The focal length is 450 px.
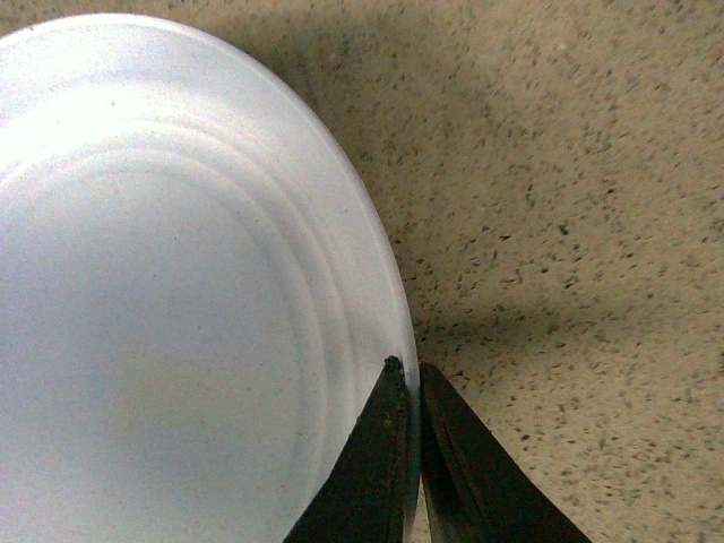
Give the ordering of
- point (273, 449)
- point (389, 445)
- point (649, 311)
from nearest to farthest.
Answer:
point (389, 445) → point (273, 449) → point (649, 311)

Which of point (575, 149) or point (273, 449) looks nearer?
point (273, 449)

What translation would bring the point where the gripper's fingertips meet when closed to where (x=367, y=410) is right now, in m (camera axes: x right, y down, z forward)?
(-0.007, 0.002, -0.018)

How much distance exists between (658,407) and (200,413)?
0.465 ft

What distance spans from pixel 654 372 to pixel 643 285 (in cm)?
2.8

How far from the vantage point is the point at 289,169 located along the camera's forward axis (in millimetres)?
129

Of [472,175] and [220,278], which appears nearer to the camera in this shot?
[220,278]

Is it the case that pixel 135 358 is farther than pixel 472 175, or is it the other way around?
pixel 472 175

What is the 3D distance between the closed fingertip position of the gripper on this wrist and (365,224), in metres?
0.035

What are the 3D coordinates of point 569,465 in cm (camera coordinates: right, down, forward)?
(6.6, 6.0, 14.2)

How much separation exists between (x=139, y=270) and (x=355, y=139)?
86 mm

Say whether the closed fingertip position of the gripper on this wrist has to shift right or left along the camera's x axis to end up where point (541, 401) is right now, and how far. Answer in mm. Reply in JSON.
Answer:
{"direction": "right", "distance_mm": 50}

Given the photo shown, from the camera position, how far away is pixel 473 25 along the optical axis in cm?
16.9

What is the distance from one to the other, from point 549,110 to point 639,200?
0.146 ft

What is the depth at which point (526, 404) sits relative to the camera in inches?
5.74

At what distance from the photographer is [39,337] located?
14.1 cm

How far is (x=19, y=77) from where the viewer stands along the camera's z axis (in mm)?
137

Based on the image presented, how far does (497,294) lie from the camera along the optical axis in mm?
152

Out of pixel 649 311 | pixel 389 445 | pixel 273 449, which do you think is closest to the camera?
pixel 389 445

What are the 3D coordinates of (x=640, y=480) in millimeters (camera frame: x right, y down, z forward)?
(87, 64, 140)

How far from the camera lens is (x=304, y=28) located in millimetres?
176

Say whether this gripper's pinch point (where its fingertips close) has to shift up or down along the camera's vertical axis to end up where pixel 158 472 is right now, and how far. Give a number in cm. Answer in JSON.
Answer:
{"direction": "down", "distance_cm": 3.4}

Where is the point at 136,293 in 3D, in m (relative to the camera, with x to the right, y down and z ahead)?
(-0.069, 0.005, 0.137)

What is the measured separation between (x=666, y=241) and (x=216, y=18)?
0.616 feet

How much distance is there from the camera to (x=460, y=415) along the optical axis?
0.267 feet

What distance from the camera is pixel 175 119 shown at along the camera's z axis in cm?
14.0

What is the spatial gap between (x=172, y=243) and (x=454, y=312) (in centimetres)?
9.3
